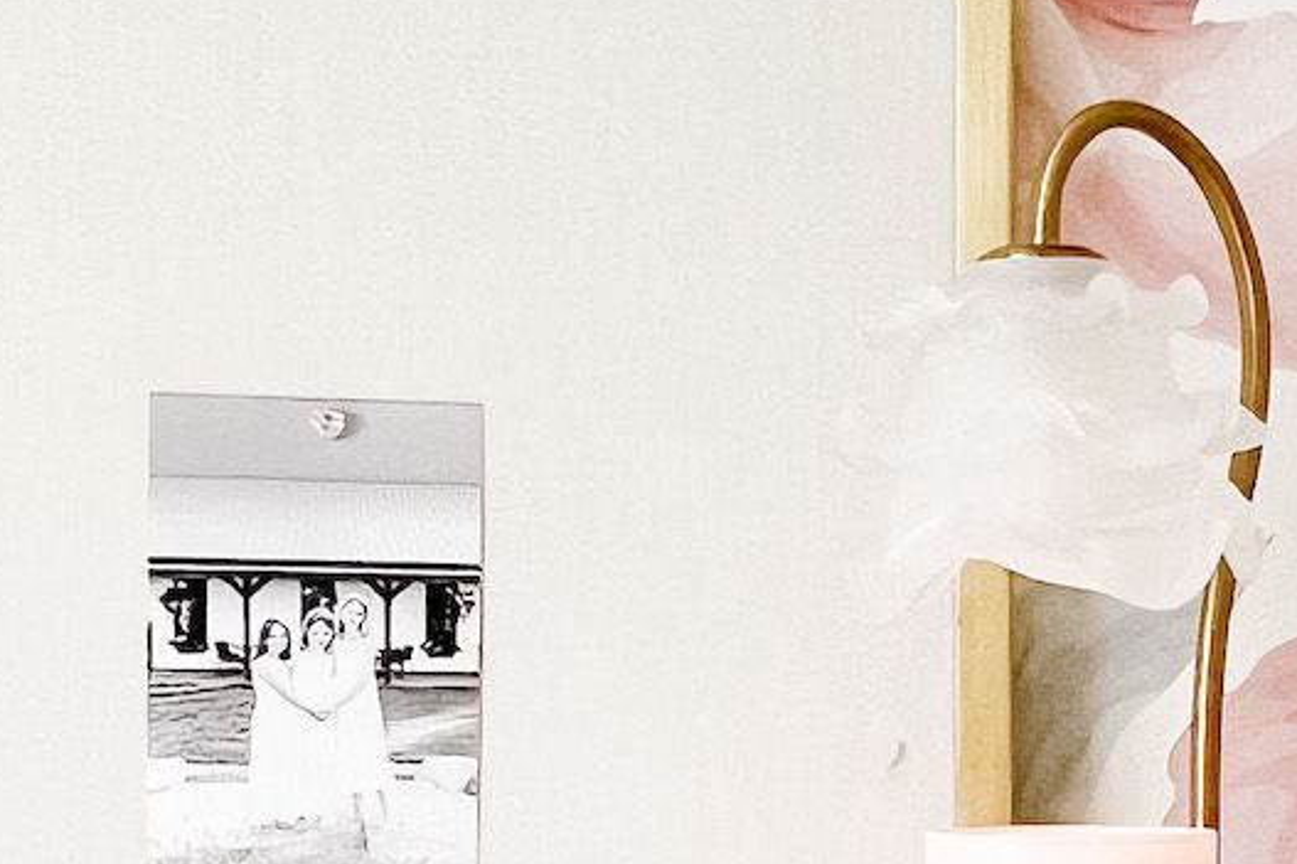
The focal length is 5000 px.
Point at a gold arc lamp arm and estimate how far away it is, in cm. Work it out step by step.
Location: (1251, 372)
Endpoints: (1145, 99), (1214, 825)
Size in the image = √((1214 - 1145)² + (825 - 99)²) = 729 px
Real size ≈ 20.9 cm
Distance from the camera = focal length · real size / size in the image = 5000 · 20.9 / 729 = 143.3 cm
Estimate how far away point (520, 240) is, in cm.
149.0
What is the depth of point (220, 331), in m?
1.46
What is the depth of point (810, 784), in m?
1.51
